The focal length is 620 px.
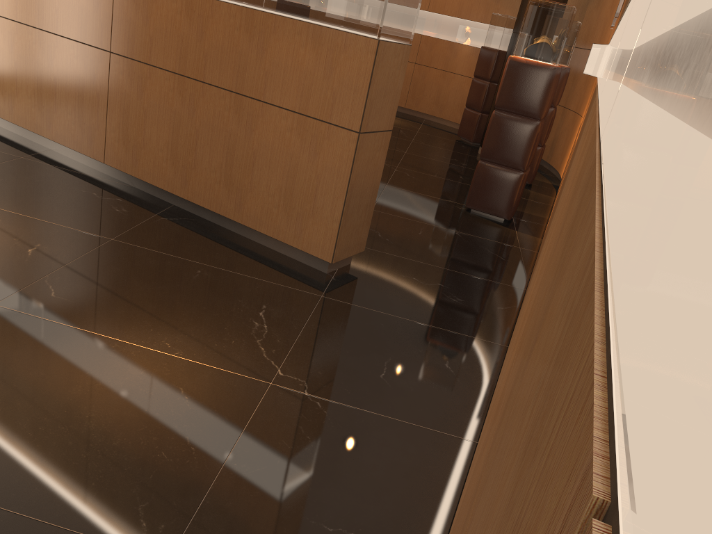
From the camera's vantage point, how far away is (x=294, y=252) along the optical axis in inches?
160

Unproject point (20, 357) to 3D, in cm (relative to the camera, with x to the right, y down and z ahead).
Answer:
(-137, 37, 252)

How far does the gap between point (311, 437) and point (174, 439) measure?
52cm

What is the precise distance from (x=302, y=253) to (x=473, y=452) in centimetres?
189

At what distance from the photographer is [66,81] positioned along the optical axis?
4.76m

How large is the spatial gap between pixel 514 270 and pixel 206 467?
10.6 ft

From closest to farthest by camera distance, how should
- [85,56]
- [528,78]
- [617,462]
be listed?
[617,462], [85,56], [528,78]

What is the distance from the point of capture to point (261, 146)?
3932mm

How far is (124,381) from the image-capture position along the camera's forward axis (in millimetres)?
2516

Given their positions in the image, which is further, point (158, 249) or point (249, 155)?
point (249, 155)

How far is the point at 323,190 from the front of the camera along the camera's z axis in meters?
3.76

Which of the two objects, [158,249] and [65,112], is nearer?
[158,249]

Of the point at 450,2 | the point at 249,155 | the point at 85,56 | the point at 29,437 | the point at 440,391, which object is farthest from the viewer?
the point at 450,2

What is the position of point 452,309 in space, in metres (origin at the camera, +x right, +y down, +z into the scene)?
(0.60, 0.26, 3.87)

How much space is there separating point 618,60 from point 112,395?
2.10 m

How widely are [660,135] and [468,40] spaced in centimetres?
1148

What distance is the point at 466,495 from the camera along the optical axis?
60.3 inches

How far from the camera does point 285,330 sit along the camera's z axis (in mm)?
3174

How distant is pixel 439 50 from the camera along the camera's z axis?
444 inches

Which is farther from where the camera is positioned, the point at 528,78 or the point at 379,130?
the point at 528,78

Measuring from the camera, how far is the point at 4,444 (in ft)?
6.79

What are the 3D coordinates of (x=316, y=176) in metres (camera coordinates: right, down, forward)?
(-0.24, -0.55, 3.77)

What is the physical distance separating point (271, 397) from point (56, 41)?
364 centimetres
